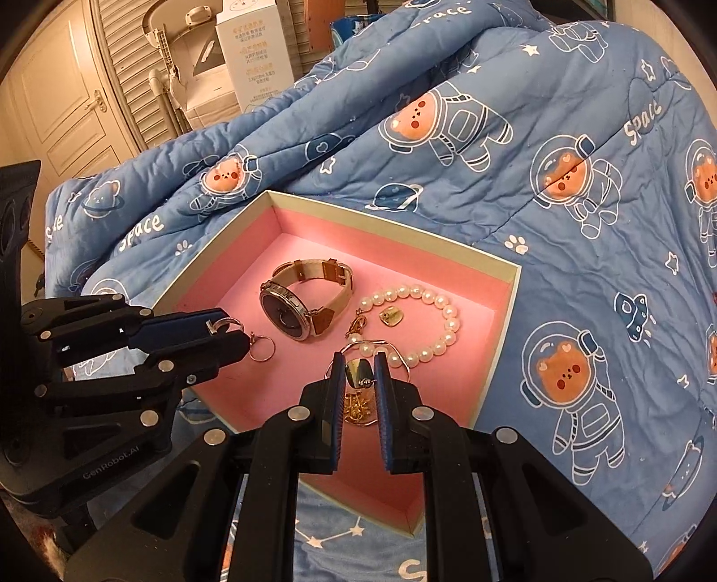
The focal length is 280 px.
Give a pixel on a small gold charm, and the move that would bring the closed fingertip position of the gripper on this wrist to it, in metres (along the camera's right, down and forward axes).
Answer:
(391, 317), offset (0.021, -0.018, 0.054)

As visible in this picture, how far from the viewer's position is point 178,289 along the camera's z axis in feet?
0.55

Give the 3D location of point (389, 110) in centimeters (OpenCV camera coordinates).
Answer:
(3.2, -18.3, 24.0)

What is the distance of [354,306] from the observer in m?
0.19

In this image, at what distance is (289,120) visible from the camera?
22.6 centimetres

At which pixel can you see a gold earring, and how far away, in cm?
[359, 372], 11.9 cm

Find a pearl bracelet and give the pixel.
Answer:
[430,314]

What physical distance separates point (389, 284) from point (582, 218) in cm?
19.4

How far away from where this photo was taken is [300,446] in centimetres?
6.9

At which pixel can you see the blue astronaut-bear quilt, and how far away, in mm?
(560, 157), 168 mm

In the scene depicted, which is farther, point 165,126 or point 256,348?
point 165,126

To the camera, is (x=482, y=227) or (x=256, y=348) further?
(x=482, y=227)

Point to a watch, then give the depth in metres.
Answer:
(296, 300), 0.158 metres

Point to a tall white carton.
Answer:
(253, 49)

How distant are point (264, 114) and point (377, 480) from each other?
355 millimetres

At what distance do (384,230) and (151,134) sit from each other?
1.42m

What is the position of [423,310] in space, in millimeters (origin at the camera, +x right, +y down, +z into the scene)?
(45, 15, 185)

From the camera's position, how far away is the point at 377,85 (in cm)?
20.7

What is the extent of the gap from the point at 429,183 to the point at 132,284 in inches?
12.15

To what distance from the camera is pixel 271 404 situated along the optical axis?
0.16 metres

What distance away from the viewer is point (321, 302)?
19.7cm

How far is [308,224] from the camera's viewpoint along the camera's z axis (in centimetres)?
21.7

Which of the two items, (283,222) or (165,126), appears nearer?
(283,222)
